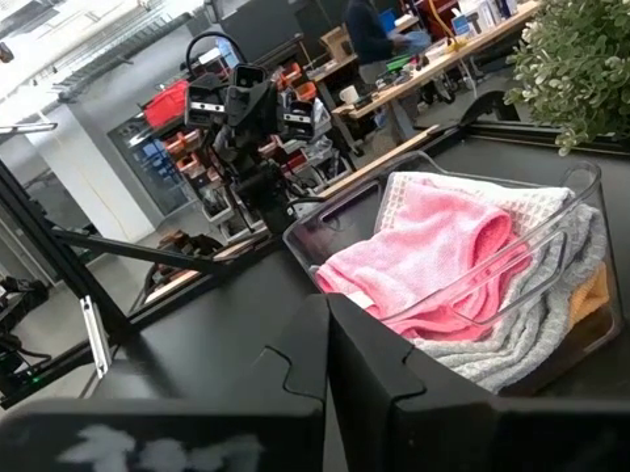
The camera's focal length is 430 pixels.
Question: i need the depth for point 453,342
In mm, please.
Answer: 272 millimeters

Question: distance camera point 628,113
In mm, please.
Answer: 286 millimeters

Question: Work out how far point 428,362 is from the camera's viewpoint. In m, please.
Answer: 0.070 meters

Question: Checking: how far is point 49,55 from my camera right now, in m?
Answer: 3.840 meters

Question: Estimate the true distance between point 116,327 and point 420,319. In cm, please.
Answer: 64.9 centimeters

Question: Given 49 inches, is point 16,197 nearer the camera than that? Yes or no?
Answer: yes

